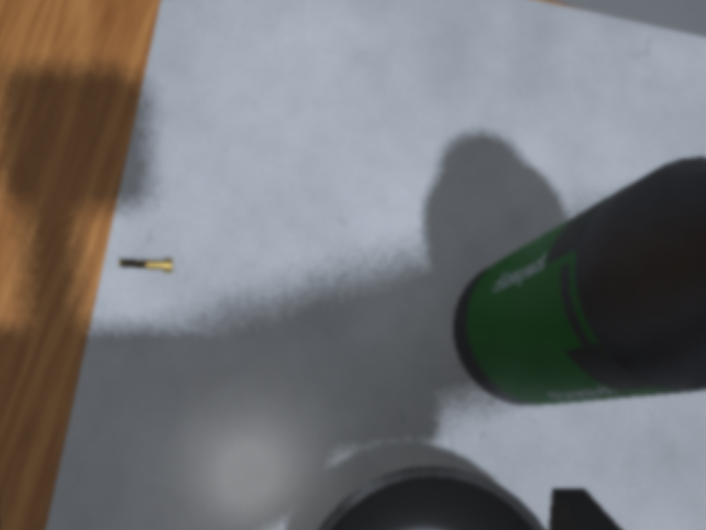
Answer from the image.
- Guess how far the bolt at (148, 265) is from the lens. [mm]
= 257
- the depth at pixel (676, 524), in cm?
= 27.6
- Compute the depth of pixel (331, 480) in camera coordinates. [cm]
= 25.8
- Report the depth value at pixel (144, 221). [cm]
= 26.4
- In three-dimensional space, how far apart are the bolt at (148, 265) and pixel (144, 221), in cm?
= 1.6
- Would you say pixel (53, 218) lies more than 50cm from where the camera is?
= no
